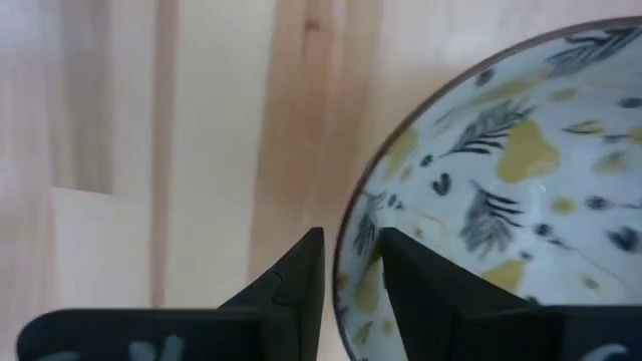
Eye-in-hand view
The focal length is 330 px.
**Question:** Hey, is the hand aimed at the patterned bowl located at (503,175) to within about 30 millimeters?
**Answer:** no

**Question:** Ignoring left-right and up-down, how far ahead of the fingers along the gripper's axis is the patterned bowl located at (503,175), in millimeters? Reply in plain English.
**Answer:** Moving straight along its axis, the tool tip reaches the level of the patterned bowl located at (503,175) after 23 millimeters.

